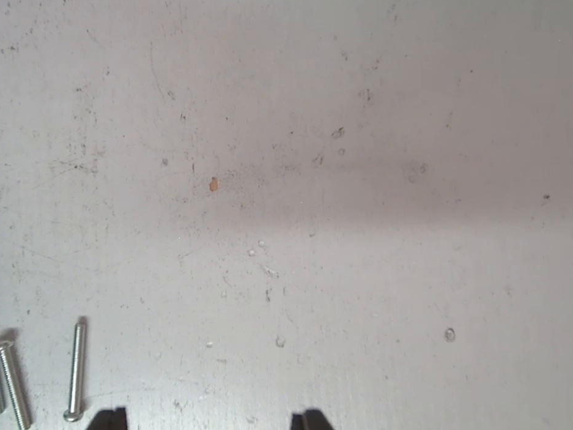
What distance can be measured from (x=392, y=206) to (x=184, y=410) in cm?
13.7

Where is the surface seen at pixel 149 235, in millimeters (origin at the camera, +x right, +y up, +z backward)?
(-69, -10, -197)

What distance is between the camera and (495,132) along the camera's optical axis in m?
0.212

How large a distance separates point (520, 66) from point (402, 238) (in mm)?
93

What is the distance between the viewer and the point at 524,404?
214 mm

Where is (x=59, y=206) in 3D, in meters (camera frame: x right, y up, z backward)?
(-0.116, 0.004, -0.193)

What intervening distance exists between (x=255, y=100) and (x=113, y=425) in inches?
6.02

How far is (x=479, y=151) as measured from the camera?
0.212 m

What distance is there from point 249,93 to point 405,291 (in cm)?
11.6

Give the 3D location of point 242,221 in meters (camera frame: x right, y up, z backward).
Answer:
(-0.023, -0.003, -0.202)

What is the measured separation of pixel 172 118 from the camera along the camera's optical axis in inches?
7.80

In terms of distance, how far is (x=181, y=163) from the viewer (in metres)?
0.199

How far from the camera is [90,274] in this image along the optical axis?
0.195 meters

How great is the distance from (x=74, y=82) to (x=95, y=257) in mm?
84

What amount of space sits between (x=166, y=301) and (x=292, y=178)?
0.084m

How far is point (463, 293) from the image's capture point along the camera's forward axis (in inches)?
8.32

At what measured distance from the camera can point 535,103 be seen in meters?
0.214

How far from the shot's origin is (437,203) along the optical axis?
21.0 cm

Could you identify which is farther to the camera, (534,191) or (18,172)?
(534,191)
